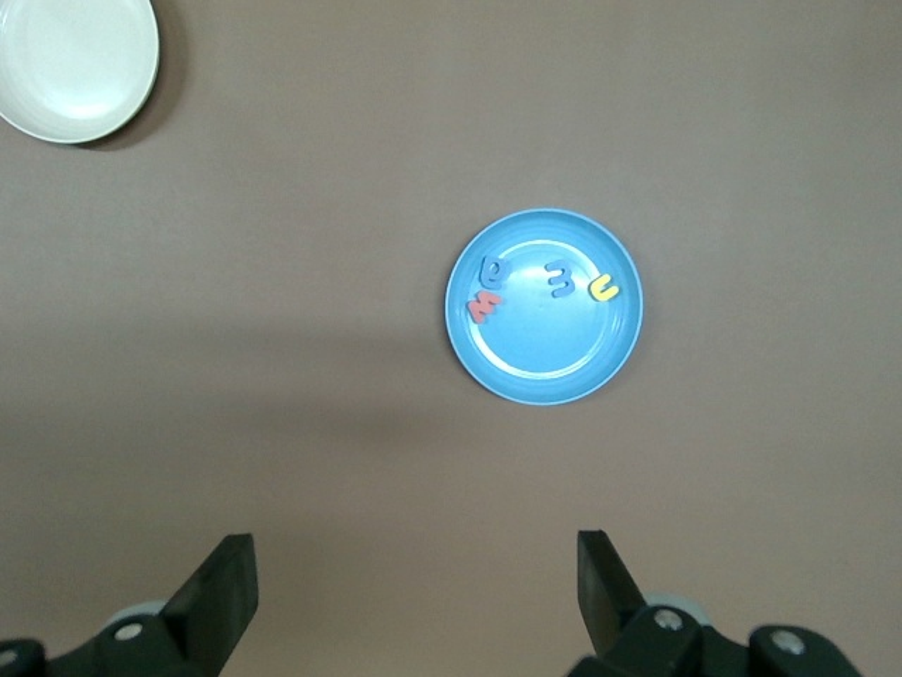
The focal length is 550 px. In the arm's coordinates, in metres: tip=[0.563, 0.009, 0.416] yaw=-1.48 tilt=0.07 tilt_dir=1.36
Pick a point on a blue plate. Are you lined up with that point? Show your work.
Blue plate: at (543, 354)
Where the gripper would land: (465, 362)
Offset right in the picture ≈ 0.081 m
Offset up in the picture ≈ 0.005 m
Picture right, in the arm's axes = (cos(yaw), sin(yaw)) = (cos(-1.48), sin(-1.48)) = (0.091, -0.996)
Picture up, in the arm's axes = (-sin(yaw), cos(yaw)) = (0.996, 0.091)
Move = offset right · picture right + offset up · picture up = 0.081 · (0.091, -0.996) + 0.005 · (0.996, 0.091) = (0.012, -0.080) m
New position = tip + move = (0.563, 0.009) + (0.012, -0.080) = (0.575, -0.071) m
Length of the move = √(0.012² + (-0.080)²) = 0.081 m
Lined up (within 0.02 m)? 0.081 ≥ 0.02, so no
